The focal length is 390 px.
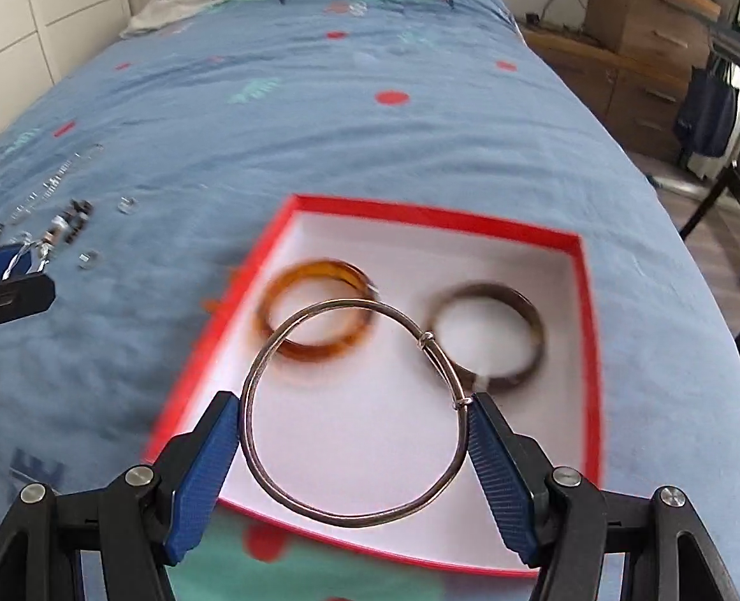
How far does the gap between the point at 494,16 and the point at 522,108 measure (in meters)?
0.83

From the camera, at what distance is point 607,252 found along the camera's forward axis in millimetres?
270

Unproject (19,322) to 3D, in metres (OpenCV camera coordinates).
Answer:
(-0.300, 0.021, 0.238)

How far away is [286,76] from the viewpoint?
20.28 inches

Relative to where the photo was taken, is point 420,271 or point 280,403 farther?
point 420,271

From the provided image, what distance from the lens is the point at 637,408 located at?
7.44 inches

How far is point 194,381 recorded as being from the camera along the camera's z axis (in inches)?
7.37

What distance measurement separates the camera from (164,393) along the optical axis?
0.680ft

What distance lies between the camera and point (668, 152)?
1.30m

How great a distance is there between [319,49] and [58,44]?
1416mm

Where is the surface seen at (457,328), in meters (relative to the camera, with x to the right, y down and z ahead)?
(0.053, 0.017, 0.232)

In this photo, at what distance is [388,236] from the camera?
0.880 feet

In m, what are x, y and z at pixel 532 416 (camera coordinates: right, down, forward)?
(0.089, 0.063, 0.195)

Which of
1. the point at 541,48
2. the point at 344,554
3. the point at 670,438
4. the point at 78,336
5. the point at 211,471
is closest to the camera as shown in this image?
the point at 211,471

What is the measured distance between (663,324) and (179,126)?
1.776ft

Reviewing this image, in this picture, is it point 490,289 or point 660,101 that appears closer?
point 490,289

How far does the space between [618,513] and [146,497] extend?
95mm

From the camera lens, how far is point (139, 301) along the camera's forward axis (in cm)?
24.6

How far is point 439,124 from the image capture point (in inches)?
15.53

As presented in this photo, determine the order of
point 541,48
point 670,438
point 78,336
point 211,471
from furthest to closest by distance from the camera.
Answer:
point 541,48 > point 78,336 > point 670,438 > point 211,471

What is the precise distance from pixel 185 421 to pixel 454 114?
1.350 ft

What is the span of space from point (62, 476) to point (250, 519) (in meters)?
0.13

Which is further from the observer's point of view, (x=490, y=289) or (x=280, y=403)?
(x=490, y=289)
